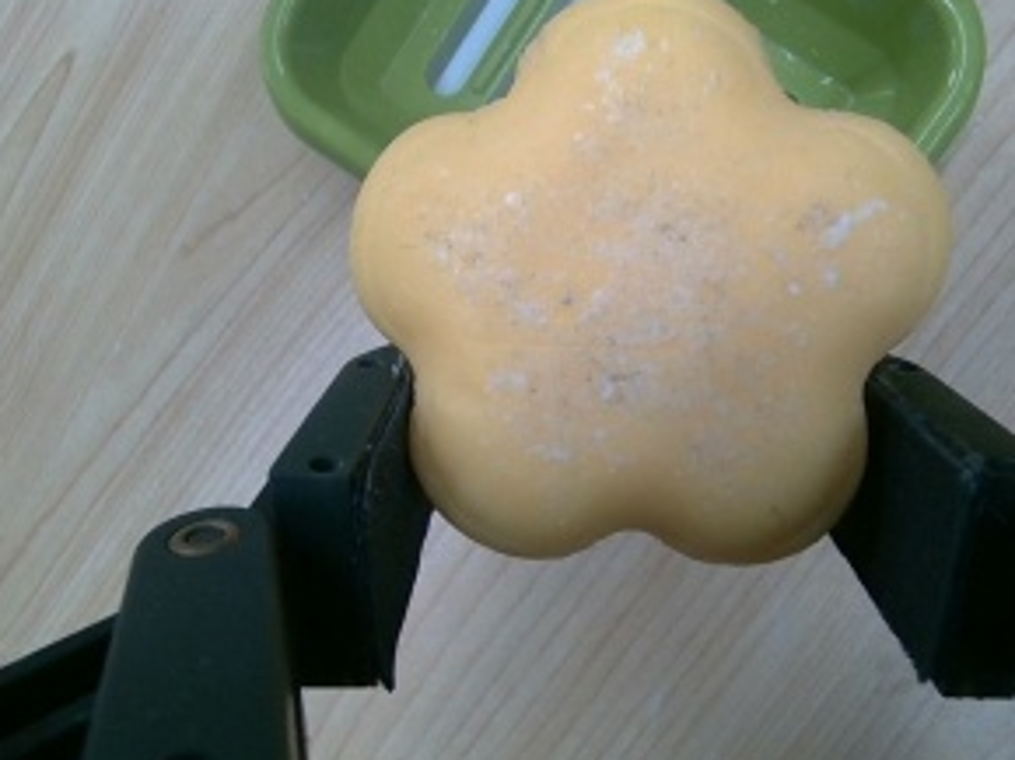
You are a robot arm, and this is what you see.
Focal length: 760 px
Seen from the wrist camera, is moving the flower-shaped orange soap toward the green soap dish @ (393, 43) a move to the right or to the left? left
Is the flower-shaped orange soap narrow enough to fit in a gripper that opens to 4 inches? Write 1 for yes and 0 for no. 1
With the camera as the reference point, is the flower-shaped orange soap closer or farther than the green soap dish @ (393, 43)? closer
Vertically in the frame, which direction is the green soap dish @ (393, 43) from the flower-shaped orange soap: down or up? up
